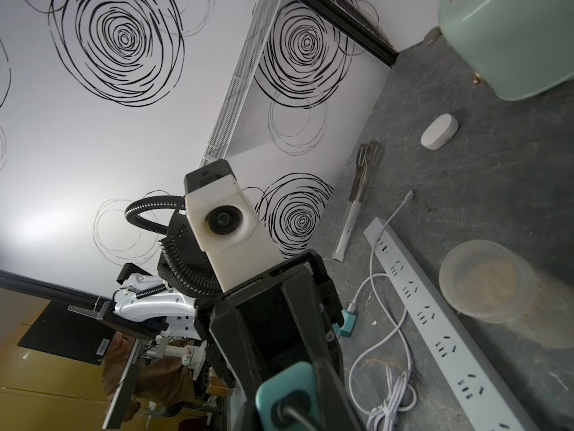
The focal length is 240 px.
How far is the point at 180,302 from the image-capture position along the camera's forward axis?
0.428 m

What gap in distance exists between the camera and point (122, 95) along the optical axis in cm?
59.0

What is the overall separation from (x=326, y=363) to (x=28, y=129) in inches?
32.47

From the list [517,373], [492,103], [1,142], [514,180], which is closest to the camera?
[517,373]

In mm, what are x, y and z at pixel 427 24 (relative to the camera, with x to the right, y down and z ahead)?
(347, -441, 609)

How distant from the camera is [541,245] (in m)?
0.264

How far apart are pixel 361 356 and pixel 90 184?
29.36 inches

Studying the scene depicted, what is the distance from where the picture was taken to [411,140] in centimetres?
52.6

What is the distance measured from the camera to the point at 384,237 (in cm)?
45.7

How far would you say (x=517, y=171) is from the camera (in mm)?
310

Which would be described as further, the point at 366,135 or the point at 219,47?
the point at 366,135

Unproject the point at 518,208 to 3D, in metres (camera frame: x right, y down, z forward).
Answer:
(0.270, -0.008, 0.294)

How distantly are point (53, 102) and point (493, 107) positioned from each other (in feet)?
2.933

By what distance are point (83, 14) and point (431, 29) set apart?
32.24 inches

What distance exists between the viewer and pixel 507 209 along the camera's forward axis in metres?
0.303

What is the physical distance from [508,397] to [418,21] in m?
0.735

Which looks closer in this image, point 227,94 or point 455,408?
point 455,408

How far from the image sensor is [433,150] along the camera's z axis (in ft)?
1.490

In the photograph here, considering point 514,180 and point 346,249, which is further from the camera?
point 346,249

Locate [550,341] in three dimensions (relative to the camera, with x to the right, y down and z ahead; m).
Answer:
(0.243, 0.109, 0.234)

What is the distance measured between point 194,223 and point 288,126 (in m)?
0.618

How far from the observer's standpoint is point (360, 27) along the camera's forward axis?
68.8 cm

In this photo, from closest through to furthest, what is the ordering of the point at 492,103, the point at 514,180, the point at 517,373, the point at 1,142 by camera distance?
the point at 517,373 → the point at 514,180 → the point at 492,103 → the point at 1,142
